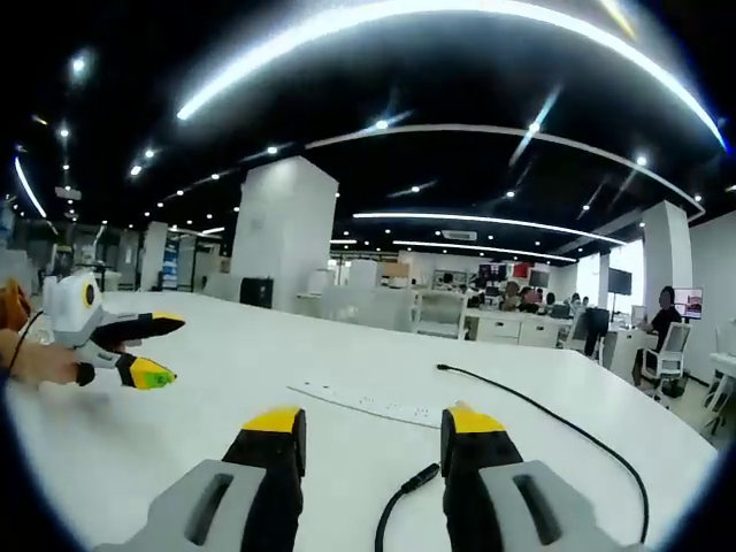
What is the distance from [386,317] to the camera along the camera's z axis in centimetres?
117.6

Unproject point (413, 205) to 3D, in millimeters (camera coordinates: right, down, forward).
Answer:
(926, -1901, 5039)

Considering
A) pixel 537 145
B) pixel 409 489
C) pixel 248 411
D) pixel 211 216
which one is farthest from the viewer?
pixel 211 216

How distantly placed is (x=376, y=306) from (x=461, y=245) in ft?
14.36

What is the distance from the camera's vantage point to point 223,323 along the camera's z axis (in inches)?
28.56

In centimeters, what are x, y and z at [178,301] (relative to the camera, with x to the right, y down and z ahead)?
(-101.8, 5.1, 99.6)

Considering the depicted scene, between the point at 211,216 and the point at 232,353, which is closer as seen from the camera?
the point at 232,353

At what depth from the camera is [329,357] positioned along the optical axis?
55.5cm

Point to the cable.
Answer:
[556, 416]

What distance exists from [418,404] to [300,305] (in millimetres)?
2970

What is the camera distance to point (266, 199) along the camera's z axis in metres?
2.85

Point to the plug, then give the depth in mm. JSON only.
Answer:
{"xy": [421, 474], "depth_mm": 171}

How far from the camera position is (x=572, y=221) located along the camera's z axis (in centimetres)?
390.8

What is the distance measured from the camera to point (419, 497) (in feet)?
0.51

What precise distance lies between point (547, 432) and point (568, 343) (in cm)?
207.6

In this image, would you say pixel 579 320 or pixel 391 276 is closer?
pixel 579 320

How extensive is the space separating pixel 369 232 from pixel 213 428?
537.4cm

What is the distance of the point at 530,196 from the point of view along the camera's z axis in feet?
11.76

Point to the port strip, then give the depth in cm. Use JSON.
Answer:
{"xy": [365, 403], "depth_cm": 34.1}

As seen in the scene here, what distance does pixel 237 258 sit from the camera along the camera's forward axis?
9.848ft
